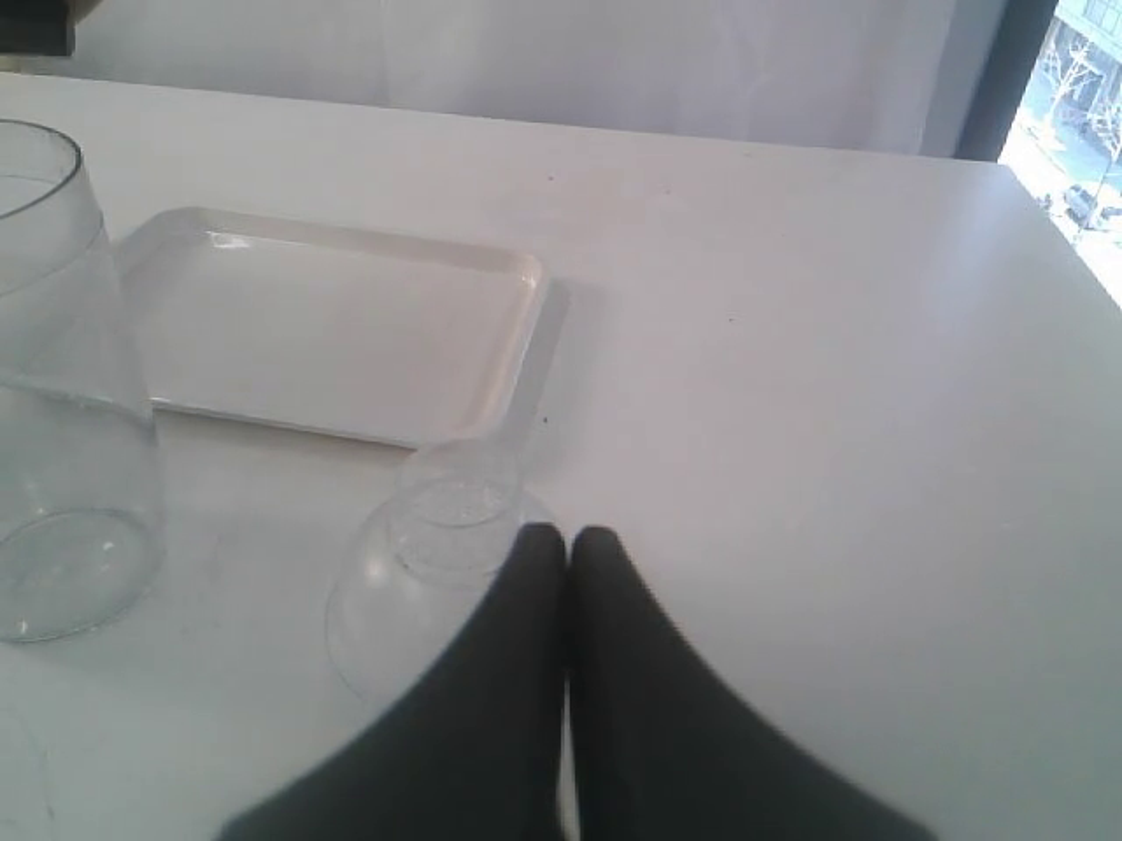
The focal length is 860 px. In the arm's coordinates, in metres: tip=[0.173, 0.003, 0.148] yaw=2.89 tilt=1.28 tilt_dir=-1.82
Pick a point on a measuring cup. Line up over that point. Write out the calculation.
Measuring cup: pixel (53, 402)
Where the gripper would land: below the picture
Gap right in the picture ≈ -0.151 m
Gap up in the picture ≈ 0.132 m
Picture right, in the arm's axes = (cos(yaw), sin(yaw)) = (cos(2.89), sin(2.89)) = (-0.969, 0.249)
Picture up, in the arm's axes = (-sin(yaw), cos(yaw)) = (-0.249, -0.969)
Move = gap right · picture right + gap up · picture up = -0.151 · (-0.969, 0.249) + 0.132 · (-0.249, -0.969) = (0.113, -0.166) m
Target = tip + move = (0.173, 0.003) + (0.113, -0.166) = (0.286, -0.163) m
Distance to move = √(0.113² + (-0.166)²) = 0.201 m
Already lined up (within 0.02 m)? 0.201 ≥ 0.02, so no
